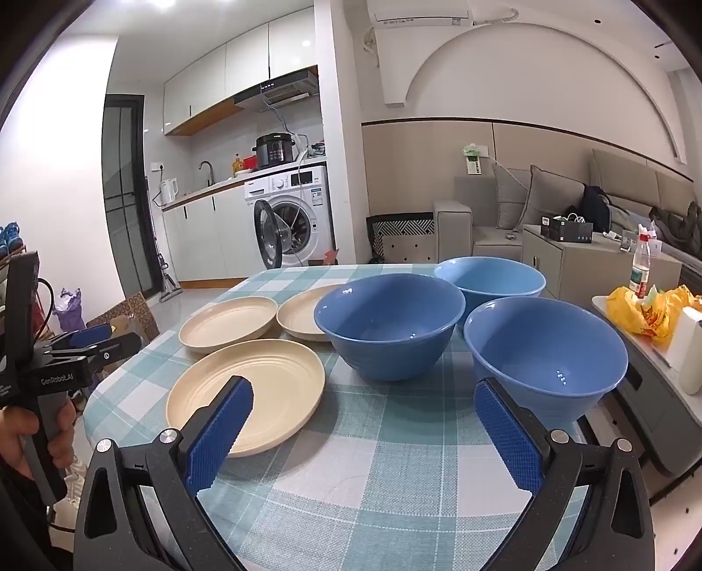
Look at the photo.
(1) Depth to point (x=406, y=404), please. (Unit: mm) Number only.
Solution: 268
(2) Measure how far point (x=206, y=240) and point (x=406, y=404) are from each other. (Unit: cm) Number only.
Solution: 236.3
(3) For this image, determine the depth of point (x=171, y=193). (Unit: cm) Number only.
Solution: 196.4
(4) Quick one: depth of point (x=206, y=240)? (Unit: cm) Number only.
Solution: 203.4
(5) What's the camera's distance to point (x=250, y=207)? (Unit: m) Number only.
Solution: 1.716
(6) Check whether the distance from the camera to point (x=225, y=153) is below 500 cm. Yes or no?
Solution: Yes
